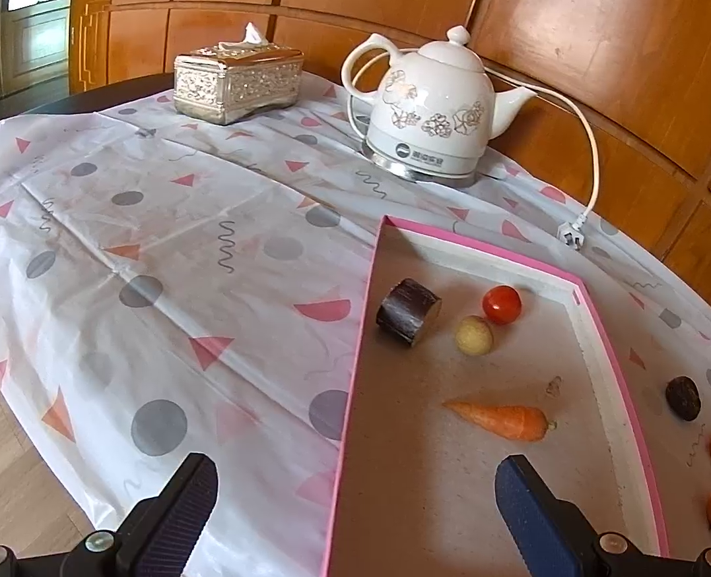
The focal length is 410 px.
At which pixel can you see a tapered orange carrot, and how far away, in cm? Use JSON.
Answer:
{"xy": [501, 419], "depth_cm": 20.2}

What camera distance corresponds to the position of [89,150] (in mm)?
392

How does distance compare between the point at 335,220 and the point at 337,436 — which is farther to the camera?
the point at 335,220

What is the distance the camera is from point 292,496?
163mm

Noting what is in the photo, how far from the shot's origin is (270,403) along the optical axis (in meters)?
0.197

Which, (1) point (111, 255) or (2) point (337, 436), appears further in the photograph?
(1) point (111, 255)

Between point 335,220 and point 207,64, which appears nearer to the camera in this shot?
point 335,220

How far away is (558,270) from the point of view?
1.047 ft

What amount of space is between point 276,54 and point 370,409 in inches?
20.62

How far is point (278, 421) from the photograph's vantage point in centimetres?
19.0

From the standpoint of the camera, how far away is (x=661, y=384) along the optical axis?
0.966 ft

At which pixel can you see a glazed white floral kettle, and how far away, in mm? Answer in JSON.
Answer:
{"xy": [428, 115], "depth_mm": 413}

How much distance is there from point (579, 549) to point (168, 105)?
0.686 m

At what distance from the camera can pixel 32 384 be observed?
18.9 centimetres

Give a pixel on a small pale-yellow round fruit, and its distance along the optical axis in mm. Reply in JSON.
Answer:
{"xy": [474, 335], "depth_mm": 239}

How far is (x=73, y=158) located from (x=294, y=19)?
18.42 inches

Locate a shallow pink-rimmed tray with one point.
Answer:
(352,415)

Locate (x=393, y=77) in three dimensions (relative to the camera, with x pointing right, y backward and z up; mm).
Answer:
(43, -424, 246)

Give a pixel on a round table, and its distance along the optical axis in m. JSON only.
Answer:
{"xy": [108, 256], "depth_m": 0.256}

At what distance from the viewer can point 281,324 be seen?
9.50 inches

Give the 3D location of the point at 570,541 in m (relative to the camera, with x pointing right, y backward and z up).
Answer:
(0.045, -0.063, -0.051)

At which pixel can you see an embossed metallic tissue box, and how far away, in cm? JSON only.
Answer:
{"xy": [238, 78], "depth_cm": 47.3}

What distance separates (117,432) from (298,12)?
0.725 metres
